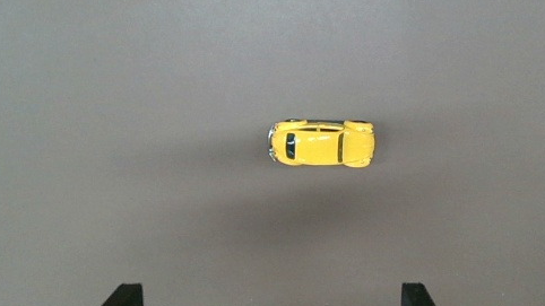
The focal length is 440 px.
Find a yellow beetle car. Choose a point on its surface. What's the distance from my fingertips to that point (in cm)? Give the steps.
Where the fingertips would meet: pixel (273, 292), depth ≈ 16.4 cm
Yellow beetle car: pixel (295, 141), depth ≈ 43.5 cm
Forward = object depth − fingertip depth = 43.5 − 16.4 = 27.1 cm
Right of the fingertips ≈ 0.5 cm
Down from the fingertips ≈ -4.8 cm
Distance = √(forward² + right² + down²) = √(27.1² + 0.5² + (-4.8)²) = 27.5 cm
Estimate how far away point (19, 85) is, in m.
0.454
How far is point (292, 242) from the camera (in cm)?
48.6
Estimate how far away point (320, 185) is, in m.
0.476
